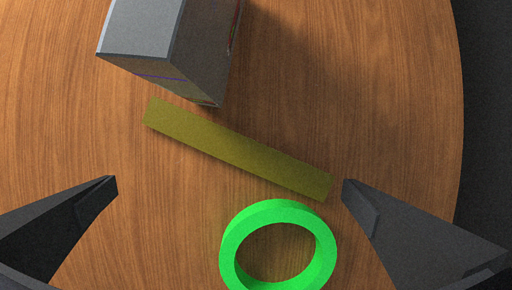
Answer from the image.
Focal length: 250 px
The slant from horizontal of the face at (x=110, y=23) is 0 deg.
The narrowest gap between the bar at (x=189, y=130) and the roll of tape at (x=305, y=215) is 0.9 cm.
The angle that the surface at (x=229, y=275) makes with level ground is 0 deg.
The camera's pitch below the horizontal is 85 deg.
